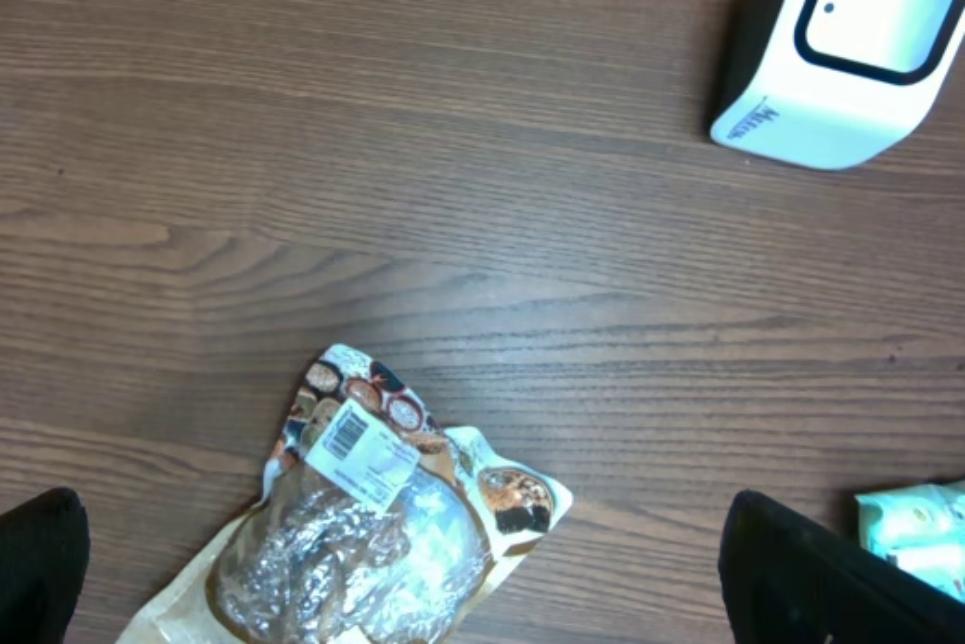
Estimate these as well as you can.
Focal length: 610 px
Please report the distance between the fingertips and the packet located at (396, 522). Use cm.
22 cm

